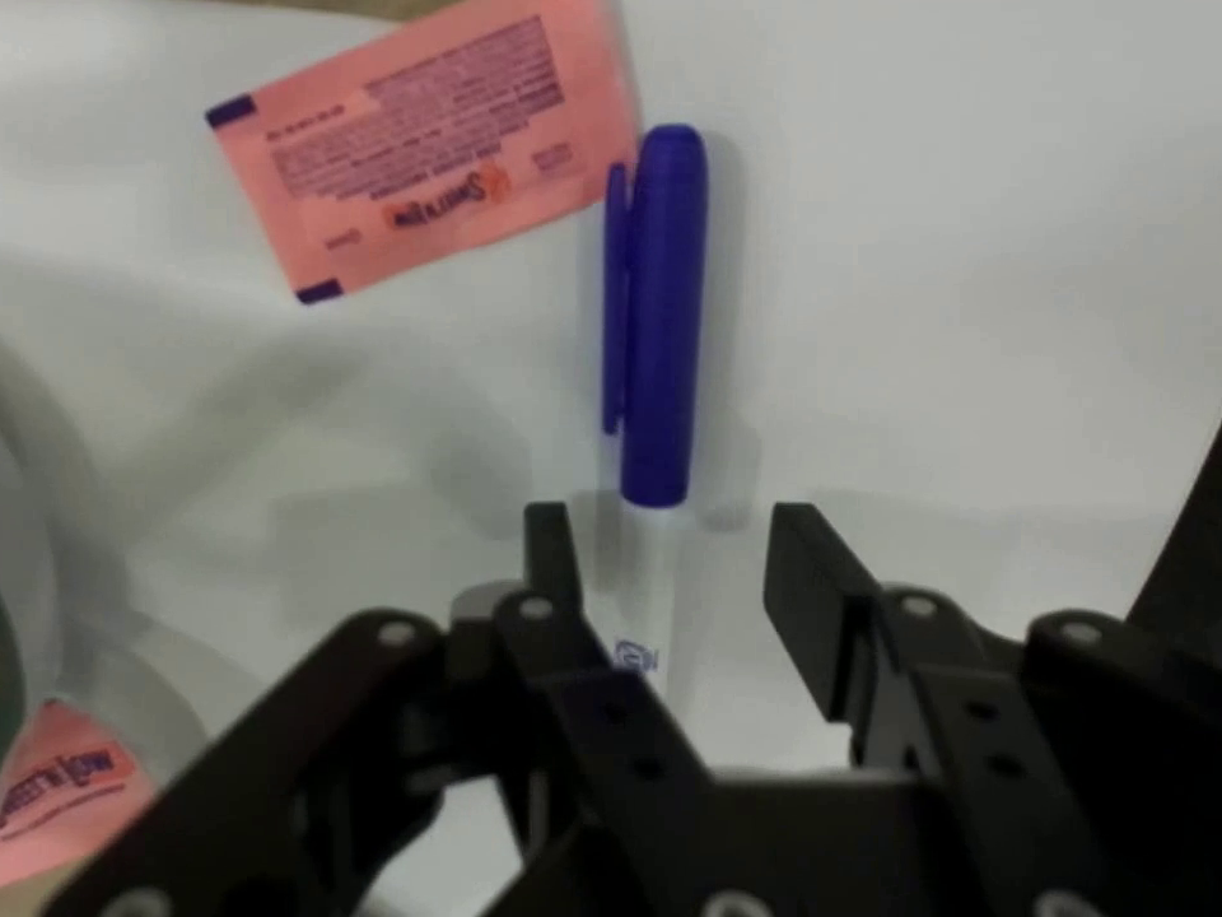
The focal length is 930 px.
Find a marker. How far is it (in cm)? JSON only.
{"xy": [658, 220], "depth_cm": 14.5}
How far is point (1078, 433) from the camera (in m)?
0.176
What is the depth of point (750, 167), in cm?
15.3
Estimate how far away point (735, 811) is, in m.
0.081
